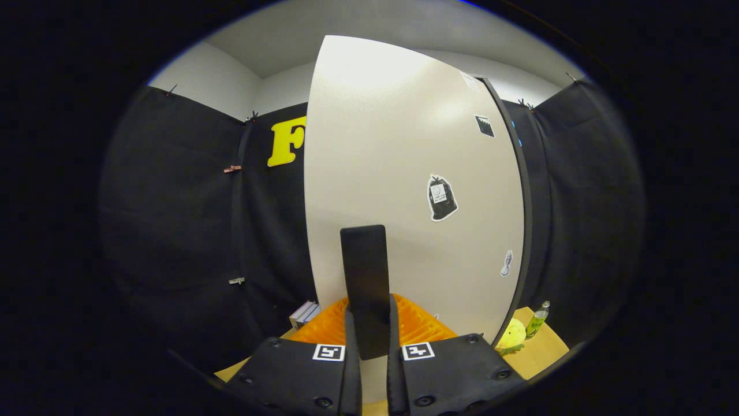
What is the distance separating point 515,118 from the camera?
2.378 ft

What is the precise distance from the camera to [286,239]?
2.735ft

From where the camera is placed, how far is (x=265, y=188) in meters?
0.844

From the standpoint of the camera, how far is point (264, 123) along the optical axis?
839mm

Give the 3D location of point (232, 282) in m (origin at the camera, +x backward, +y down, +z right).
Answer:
(-0.694, 0.388, -0.715)

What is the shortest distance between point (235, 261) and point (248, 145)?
2.403ft

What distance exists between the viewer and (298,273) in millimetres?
825

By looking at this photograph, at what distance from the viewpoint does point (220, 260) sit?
67.0 centimetres

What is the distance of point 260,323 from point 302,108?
1.378 metres

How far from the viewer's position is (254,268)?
2.611 ft

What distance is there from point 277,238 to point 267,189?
294mm

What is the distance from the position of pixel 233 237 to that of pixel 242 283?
288 mm

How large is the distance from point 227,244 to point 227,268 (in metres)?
0.138

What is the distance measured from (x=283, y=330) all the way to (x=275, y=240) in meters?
0.599

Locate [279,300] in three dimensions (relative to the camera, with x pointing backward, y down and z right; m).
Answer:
(-0.819, 0.515, -0.507)

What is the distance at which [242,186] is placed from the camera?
31.68 inches

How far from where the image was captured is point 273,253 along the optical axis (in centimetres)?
82.5

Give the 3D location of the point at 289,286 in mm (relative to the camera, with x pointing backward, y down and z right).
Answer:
(-839, 415, -436)
